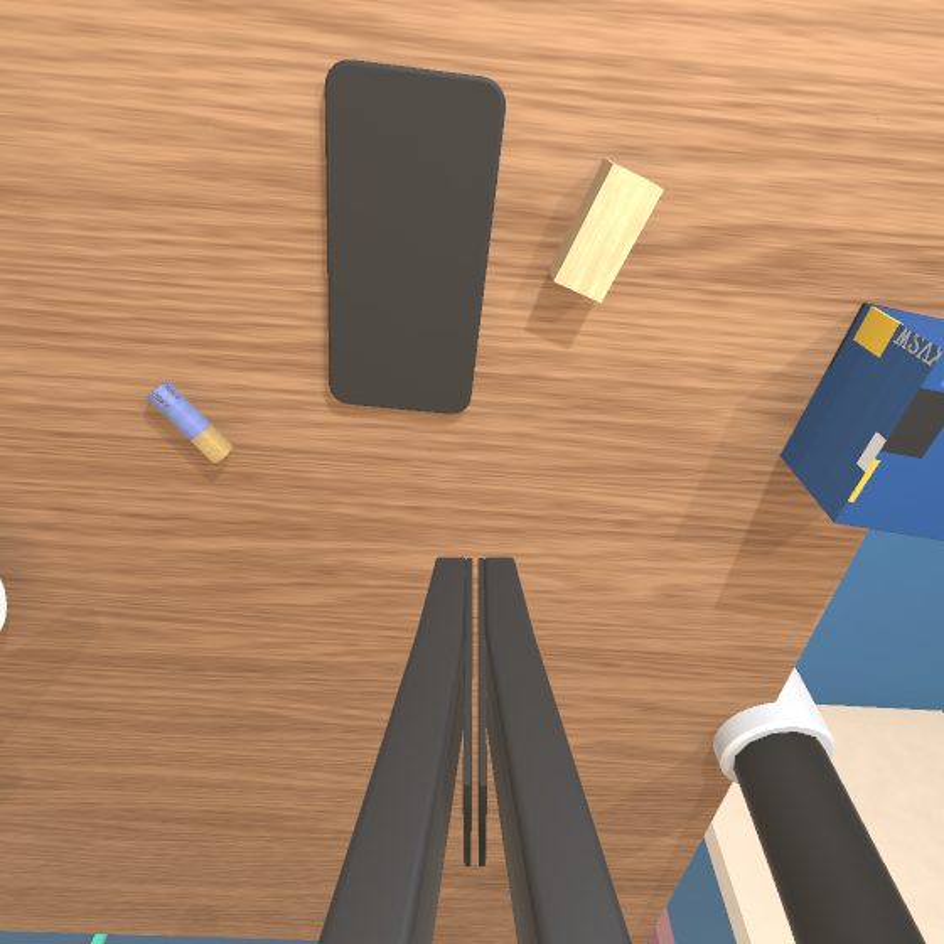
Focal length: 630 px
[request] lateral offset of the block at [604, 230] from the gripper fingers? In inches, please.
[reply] Probably 2.3in right.
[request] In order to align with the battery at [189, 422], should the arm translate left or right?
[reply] For the battery at [189, 422], it's left.
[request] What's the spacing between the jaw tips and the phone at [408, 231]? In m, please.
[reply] Something like 0.234m.
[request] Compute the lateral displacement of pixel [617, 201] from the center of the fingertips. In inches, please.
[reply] Roughly 2.5in right.
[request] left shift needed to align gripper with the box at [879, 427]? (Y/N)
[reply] N.
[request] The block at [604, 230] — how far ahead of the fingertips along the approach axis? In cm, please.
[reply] Roughly 21.9cm ahead of the tips.
